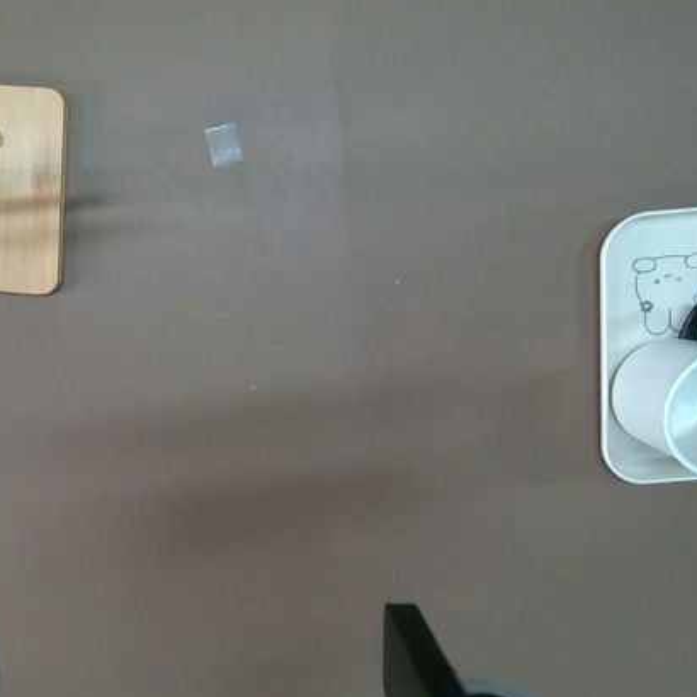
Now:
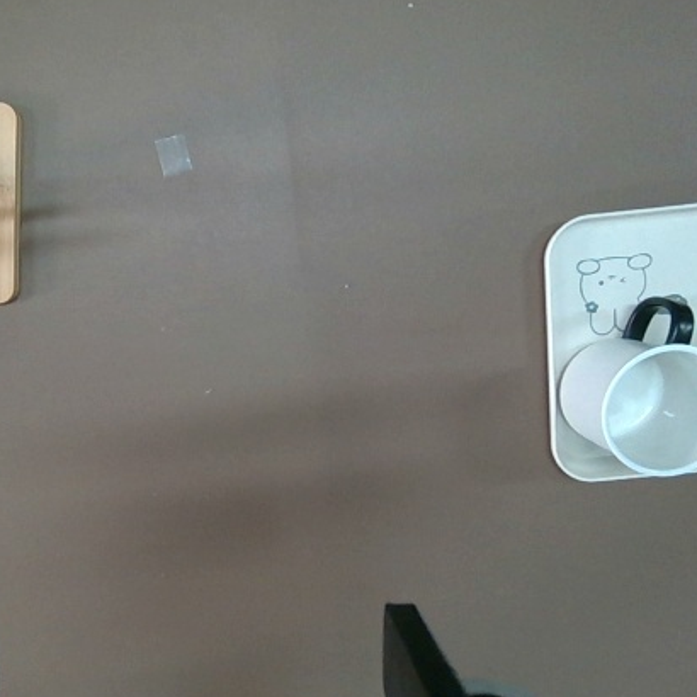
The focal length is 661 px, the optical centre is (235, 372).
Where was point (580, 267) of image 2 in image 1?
[636, 265]
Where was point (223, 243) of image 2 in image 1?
[272, 236]
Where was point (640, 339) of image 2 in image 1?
[696, 339]
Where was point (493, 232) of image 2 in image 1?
[548, 228]
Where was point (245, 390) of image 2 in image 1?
[291, 385]
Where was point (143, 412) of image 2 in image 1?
[187, 407]
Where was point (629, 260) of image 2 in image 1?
[686, 259]
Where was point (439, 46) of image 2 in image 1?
[498, 37]
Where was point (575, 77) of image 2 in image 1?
[637, 70]
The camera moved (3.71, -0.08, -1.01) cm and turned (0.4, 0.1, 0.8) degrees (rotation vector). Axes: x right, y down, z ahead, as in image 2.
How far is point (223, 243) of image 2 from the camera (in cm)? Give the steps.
In image 1: (272, 236)
Lens distortion: small
Corrected for the turn = (272, 236) rotated by (-0.4, -0.1, -0.8) degrees = (269, 240)
Disparity in x = 269 - 223 = 46 px
Pixels from centre = 269 - 235 = 34 px
Depth = (focal length · move right - pixels from centre · move ahead) / disparity = (661 · 3.71 - 34 · (-1.01)) / 46 = (2452.31 - (-34.34)) / 46 = 2486.65 / 46 = 54.1 cm
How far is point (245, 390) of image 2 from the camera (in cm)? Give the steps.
In image 1: (291, 385)
Lens distortion: small
Corrected for the turn = (291, 385) rotated by (-0.4, -0.1, -0.8) degrees = (290, 389)
Disparity in x = 290 - 245 = 45 px
Pixels from centre = 290 - 235 = 55 px
Depth = (focal length · move right - pixels from centre · move ahead) / disparity = (661 · 3.71 - 55 · (-1.01)) / 45 = (2452.31 - (-55.55)) / 45 = 2507.86 / 45 = 55.7 cm
